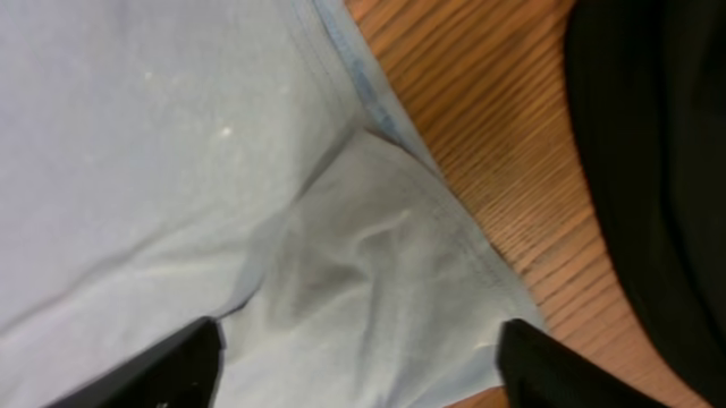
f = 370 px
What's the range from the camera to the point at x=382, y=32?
167 millimetres.

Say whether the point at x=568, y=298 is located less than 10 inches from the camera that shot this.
Yes.

